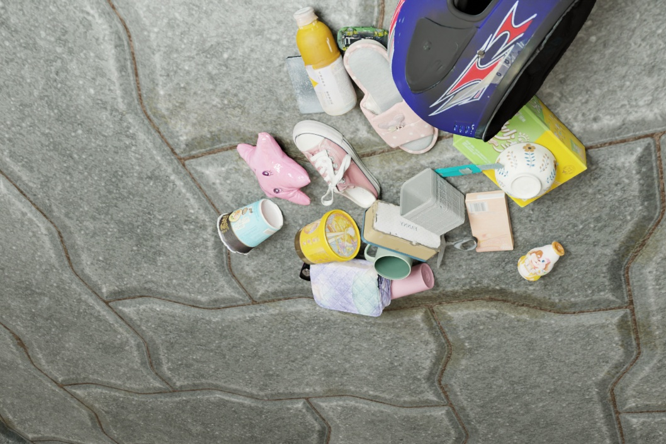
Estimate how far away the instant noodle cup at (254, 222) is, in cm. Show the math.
Edges: (220, 239), (282, 215)
Physical span parallel to the image plane ≈ 15.5 cm
Span in pixels = √((282 − 220)² + (239 − 215)²) = 66 px
Focal length ≈ 580 px
Distance from the camera = focal length × physical span ÷ span in pixels = 580 × 15.5 ÷ 66 = 136.2 cm
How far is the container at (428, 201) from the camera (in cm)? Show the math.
Edges: (431, 169), (431, 232)
Physical span parallel to the image plane ≈ 13.2 cm
Span in pixels = 232 − 169 = 63 px
Distance from the camera = focal length × physical span ÷ span in pixels = 580 × 13.2 ÷ 63 = 121.5 cm
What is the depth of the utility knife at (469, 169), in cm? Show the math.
Edges: (438, 173), (502, 164)
Physical span parallel to the image plane ≈ 12.5 cm
Span in pixels = √((502 − 438)² + (173 − 164)²) = 65 px
Distance from the camera = focal length × physical span ÷ span in pixels = 580 × 12.5 ÷ 65 = 111.5 cm
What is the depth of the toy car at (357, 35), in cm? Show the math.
Edges: (336, 39), (388, 33)
Physical span parallel to the image plane ≈ 9.1 cm
Span in pixels = √((388 − 336)² + (39 − 33)²) = 52 px
Distance from the camera = focal length × physical span ÷ span in pixels = 580 × 9.1 ÷ 52 = 101.5 cm
